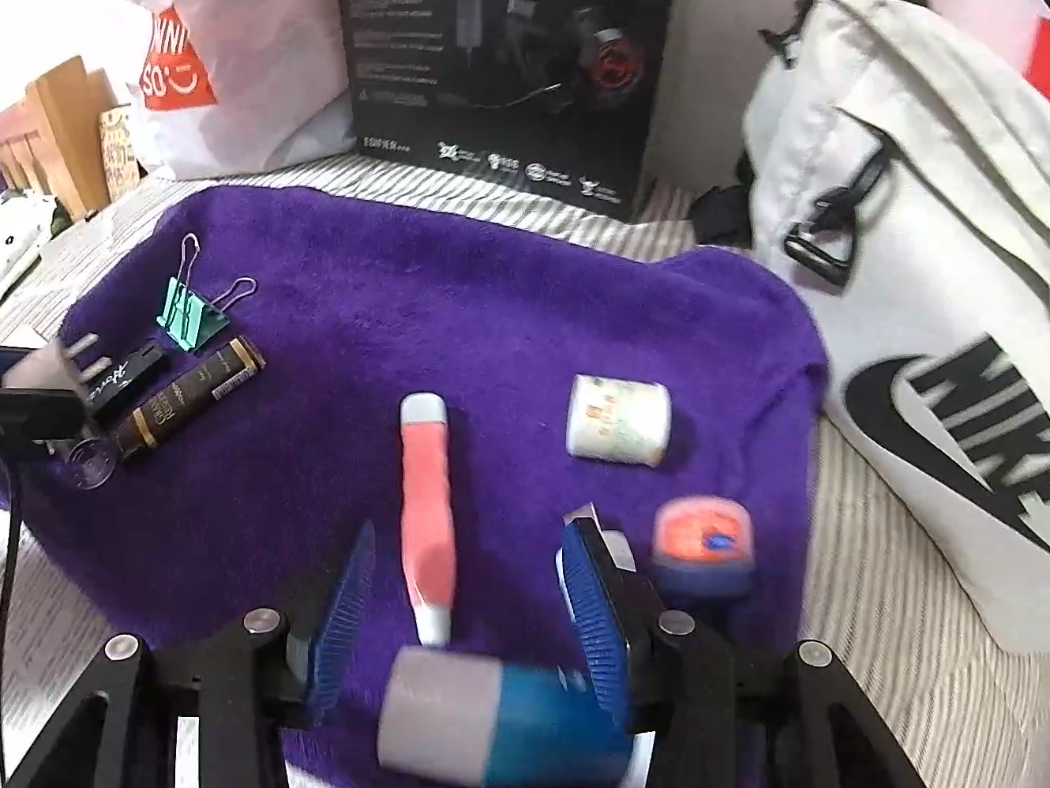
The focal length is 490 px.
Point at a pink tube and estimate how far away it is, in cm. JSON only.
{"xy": [426, 478], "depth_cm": 15.9}
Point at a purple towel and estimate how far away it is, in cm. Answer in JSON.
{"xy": [373, 303], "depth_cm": 22.7}
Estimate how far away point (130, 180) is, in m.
0.58
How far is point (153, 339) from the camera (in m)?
0.20
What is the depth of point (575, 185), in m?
0.28
